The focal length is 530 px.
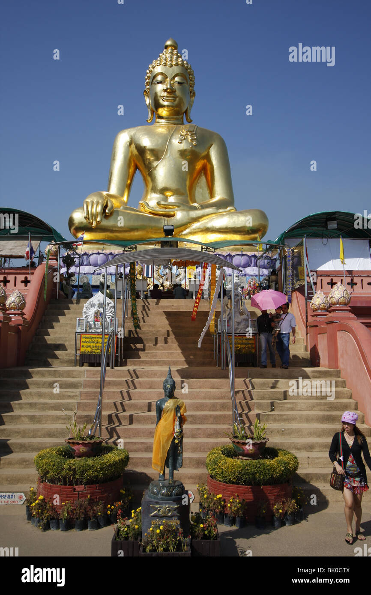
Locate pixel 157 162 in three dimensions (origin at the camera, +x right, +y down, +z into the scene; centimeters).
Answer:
(-87, -423, 1642)

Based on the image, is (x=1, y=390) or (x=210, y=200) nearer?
(x=1, y=390)

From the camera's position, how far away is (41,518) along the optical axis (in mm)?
5438

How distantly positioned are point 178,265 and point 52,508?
7.57 meters

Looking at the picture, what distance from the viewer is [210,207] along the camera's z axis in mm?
15523

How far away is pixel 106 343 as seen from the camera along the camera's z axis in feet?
29.6

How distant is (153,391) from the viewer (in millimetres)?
7852

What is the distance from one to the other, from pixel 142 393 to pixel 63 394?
3.92 ft

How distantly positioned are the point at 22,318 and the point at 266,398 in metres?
4.80

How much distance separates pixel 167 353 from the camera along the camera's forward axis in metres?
9.70

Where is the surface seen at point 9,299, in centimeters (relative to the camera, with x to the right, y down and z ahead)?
(-328, 4, 984)

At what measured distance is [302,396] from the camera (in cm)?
809

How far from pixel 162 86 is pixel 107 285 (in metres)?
7.03

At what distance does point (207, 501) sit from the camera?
5.70 m

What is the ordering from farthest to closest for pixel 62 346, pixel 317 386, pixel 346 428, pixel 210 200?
pixel 210 200 → pixel 62 346 → pixel 317 386 → pixel 346 428

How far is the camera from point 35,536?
5.20 meters

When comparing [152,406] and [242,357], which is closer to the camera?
[152,406]

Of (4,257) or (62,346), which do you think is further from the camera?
(4,257)

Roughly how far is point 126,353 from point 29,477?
12.5ft

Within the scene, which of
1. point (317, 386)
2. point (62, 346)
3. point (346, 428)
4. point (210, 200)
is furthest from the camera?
point (210, 200)

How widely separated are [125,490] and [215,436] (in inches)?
63.9

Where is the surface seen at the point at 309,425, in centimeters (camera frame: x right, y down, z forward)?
(175, 180, 742)
